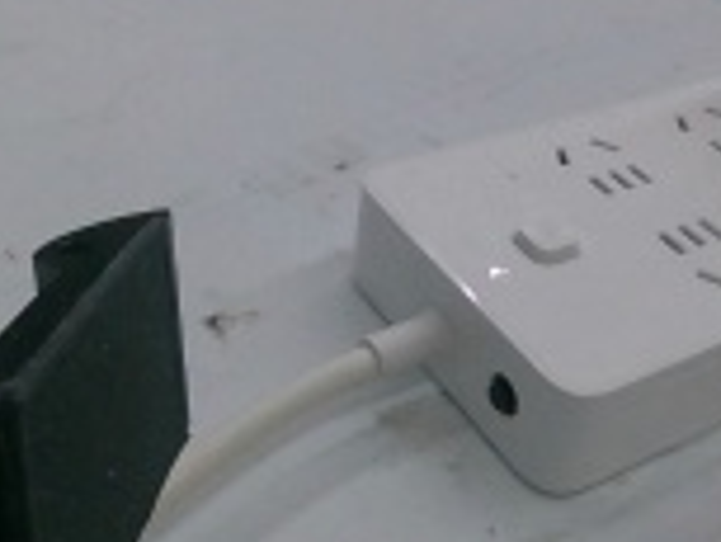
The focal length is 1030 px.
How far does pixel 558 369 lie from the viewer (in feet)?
0.640

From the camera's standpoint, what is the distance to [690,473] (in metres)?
0.214

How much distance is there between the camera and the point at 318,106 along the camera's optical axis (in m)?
0.329

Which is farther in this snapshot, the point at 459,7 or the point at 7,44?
the point at 459,7

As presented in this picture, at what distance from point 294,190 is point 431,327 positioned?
0.277 feet

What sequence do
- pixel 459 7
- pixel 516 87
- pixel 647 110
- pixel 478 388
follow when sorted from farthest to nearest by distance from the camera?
pixel 459 7 > pixel 516 87 > pixel 647 110 > pixel 478 388

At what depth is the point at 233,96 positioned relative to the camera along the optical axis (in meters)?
0.331

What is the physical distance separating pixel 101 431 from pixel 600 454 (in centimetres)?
13.7

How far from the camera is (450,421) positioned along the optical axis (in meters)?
0.223

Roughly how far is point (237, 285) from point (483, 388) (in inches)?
2.89

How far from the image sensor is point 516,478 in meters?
0.211

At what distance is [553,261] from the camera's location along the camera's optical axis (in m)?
0.221

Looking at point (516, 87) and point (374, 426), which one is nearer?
point (374, 426)

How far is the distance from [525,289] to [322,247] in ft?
0.239

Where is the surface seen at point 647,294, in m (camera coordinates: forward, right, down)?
(0.215, 0.062, 0.005)

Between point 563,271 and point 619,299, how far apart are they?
0.014 metres

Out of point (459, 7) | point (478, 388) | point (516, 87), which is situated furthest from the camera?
point (459, 7)

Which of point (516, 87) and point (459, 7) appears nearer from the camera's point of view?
point (516, 87)

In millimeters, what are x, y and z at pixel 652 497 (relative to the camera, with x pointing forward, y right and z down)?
(209, 61, 47)

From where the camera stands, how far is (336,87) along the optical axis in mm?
339

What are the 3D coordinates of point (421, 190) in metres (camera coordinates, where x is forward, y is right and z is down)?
(0.240, 0.015, -0.019)

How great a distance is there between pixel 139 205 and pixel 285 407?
0.098 meters

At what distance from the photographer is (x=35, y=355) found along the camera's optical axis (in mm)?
78
